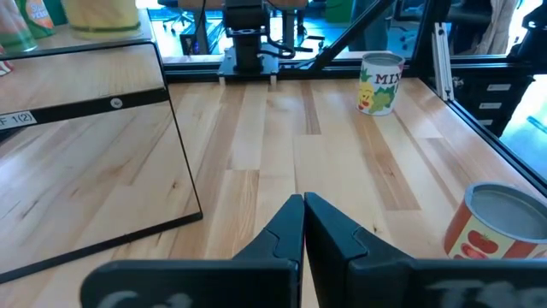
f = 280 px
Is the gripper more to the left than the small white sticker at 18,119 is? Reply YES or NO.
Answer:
NO
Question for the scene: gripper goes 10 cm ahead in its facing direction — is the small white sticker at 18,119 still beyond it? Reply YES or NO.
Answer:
NO
